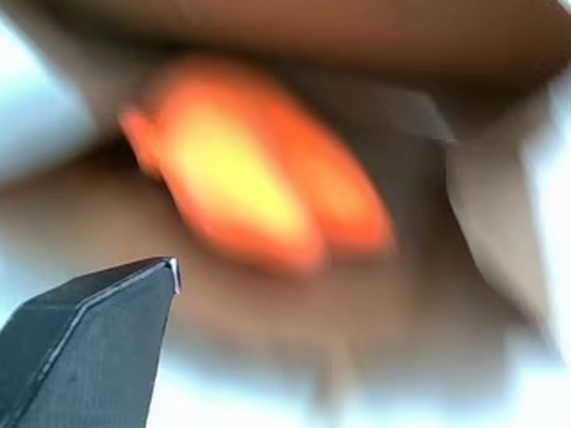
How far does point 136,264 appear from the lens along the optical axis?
102mm

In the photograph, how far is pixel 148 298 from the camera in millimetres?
95

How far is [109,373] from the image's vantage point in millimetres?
81

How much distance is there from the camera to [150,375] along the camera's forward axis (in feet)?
0.319

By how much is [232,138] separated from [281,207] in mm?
37

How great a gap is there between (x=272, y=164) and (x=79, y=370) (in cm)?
19.5

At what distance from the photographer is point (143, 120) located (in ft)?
0.911

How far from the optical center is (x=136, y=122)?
276 millimetres

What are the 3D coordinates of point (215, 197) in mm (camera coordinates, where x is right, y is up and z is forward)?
(-23, 6, 248)

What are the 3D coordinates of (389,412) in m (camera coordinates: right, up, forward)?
(0.033, -0.063, 0.221)

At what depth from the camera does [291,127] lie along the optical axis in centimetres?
29.0

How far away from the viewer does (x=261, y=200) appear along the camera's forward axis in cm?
24.9

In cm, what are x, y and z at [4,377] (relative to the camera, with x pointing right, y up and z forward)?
(-2.5, -1.5, 6.8)

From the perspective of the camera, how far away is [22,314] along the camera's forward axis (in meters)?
0.077
